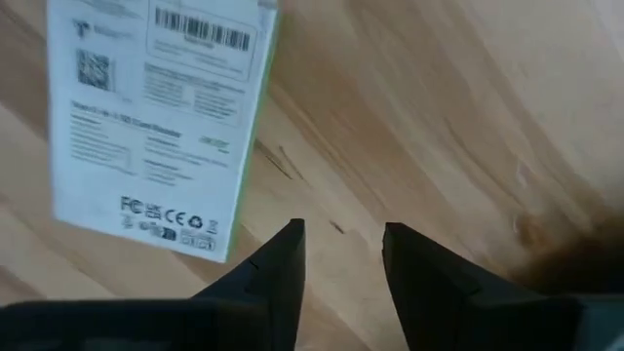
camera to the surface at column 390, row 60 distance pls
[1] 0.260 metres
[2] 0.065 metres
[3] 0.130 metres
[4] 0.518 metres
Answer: 3
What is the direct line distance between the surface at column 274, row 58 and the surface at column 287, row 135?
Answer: 0.033 metres
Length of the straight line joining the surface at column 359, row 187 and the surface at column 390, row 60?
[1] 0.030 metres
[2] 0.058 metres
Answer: 2
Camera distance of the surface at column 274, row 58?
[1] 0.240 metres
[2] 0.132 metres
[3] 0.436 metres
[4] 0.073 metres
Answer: 2
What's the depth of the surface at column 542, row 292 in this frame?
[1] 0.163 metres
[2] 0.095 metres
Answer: 1
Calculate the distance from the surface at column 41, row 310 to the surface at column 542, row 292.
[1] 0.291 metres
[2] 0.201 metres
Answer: 2
